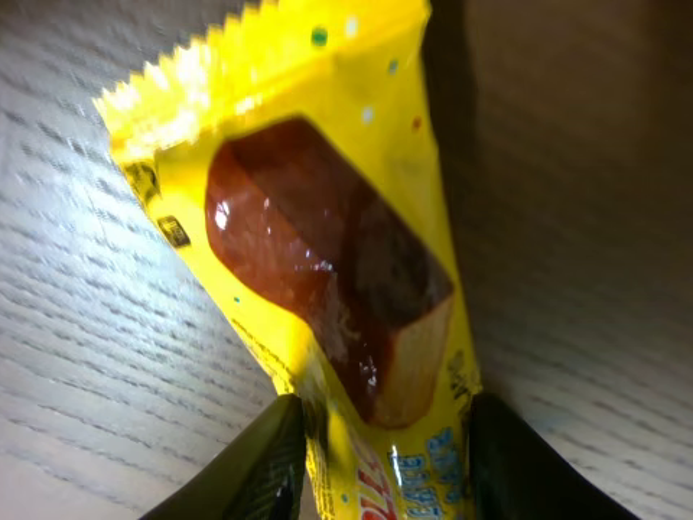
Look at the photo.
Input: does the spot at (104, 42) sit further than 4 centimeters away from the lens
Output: Yes.
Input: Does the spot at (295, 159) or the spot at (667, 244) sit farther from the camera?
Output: I think the spot at (667, 244).
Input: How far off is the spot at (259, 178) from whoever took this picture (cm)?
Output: Estimated at 7.0 centimeters.
